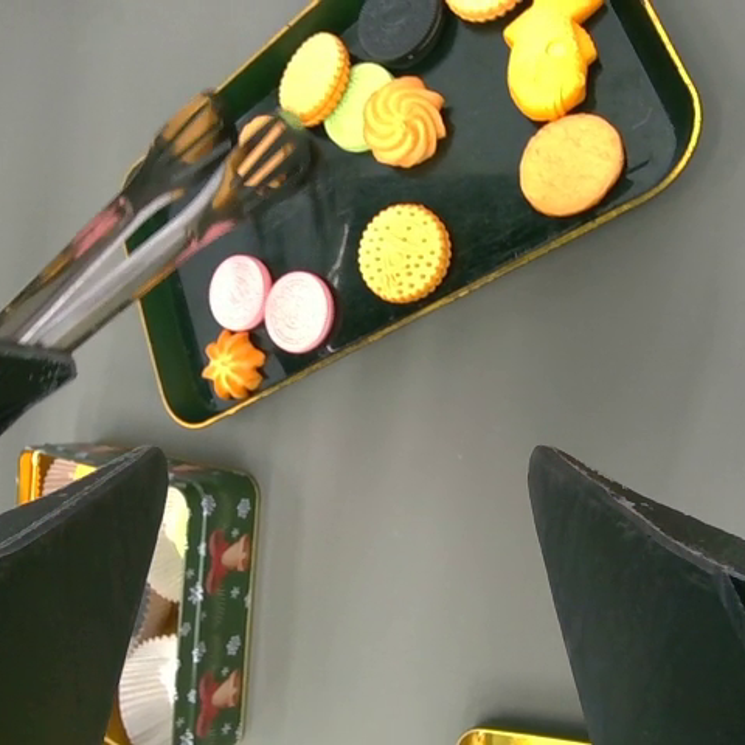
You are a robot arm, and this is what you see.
Suppose the gripper slides to the right. Is it moving toward the round orange cookie at pixel (573, 159)? Reply YES or NO.
YES

Is the ridged orange cookie at pixel (315, 78) within 40 cm of the gripper's fingertips, taking the shortest straight path? Reply YES or NO.
YES

would moving the orange patterned cookie at pixel (235, 360) left put more distance between it and the gripper? Reply YES or NO.
YES

For lining up with the orange swirl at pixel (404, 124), which lateral direction is correct for the gripper?
right

